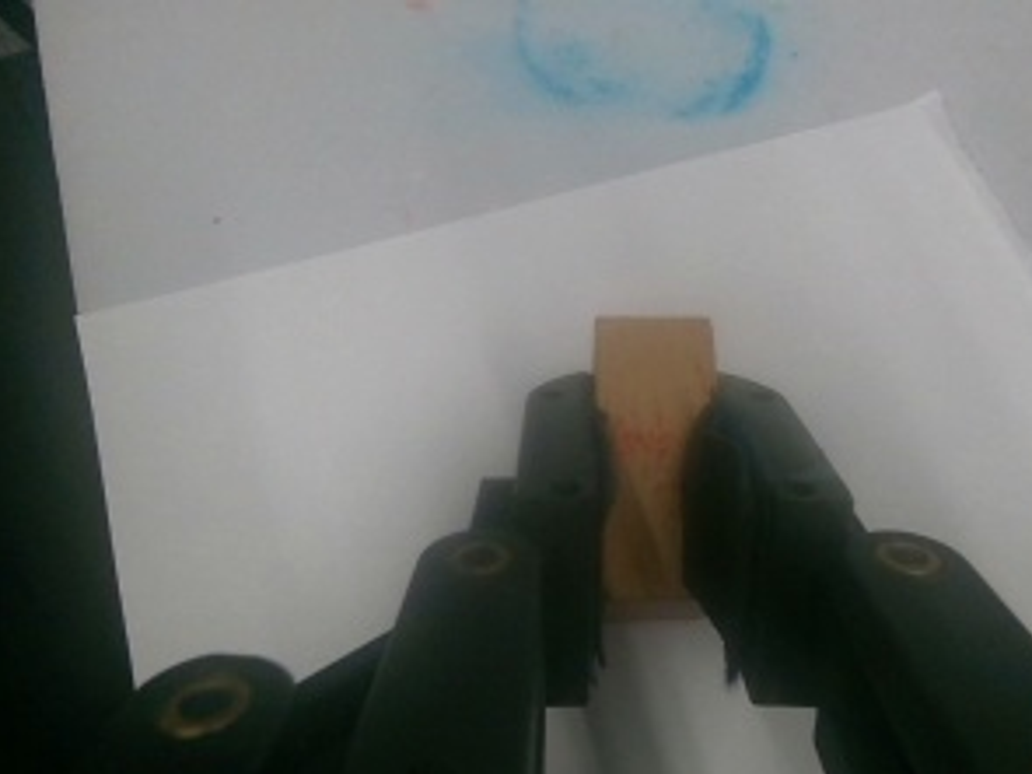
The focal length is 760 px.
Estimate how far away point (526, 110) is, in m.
0.136
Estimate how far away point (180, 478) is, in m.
0.110
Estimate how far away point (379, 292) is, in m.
0.122
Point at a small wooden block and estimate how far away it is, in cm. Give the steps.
Location: (652, 351)
Endpoints: (655, 320), (655, 618)
Size in the image = 618 - 320 = 298 px
Actual size ≈ 3.8 cm
Distance from the camera = focal length * actual size / size in the image = 760 * 3.8 / 298 = 9.7 cm
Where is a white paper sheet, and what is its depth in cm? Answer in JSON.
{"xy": [313, 387], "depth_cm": 11.6}
